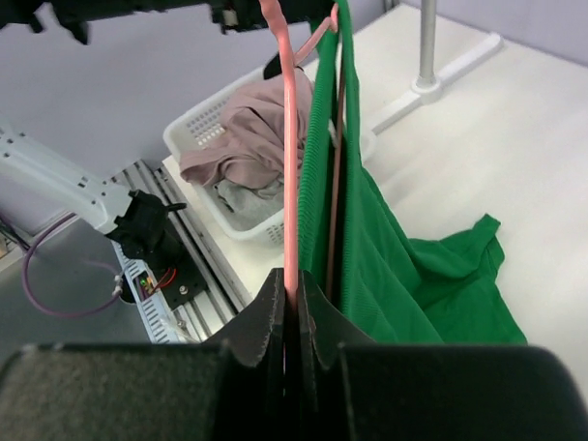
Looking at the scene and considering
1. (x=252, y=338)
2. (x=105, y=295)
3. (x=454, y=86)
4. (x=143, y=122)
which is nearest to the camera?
(x=252, y=338)

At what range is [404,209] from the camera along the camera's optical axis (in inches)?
23.51

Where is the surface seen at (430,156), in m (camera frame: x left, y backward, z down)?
(-0.233, -0.643, -0.109)

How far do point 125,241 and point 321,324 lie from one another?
53.3 centimetres

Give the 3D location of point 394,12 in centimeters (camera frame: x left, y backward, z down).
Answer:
(-24.6, -92.8, -51.1)

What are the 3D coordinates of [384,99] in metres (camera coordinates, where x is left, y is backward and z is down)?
(-0.180, -0.756, -0.242)

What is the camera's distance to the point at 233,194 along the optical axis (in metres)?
0.581

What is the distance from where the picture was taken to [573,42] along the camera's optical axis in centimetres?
65.8

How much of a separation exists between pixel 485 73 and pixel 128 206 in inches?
26.91

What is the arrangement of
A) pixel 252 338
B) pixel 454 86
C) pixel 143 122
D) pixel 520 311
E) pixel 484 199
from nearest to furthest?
1. pixel 252 338
2. pixel 520 311
3. pixel 484 199
4. pixel 454 86
5. pixel 143 122

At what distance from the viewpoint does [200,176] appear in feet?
1.943

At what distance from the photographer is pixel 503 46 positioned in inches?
29.46

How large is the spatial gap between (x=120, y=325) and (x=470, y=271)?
1.790 feet

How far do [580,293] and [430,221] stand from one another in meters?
0.205

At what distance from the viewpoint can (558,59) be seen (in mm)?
689

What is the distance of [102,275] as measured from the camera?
2.282 ft

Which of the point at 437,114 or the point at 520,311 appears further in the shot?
the point at 437,114

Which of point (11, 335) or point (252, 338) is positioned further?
point (11, 335)

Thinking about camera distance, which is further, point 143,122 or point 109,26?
point 143,122

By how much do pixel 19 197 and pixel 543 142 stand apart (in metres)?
0.967

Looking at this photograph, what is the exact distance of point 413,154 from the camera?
0.656 meters

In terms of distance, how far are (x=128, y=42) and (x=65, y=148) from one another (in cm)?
24.8

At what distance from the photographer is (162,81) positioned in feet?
2.586
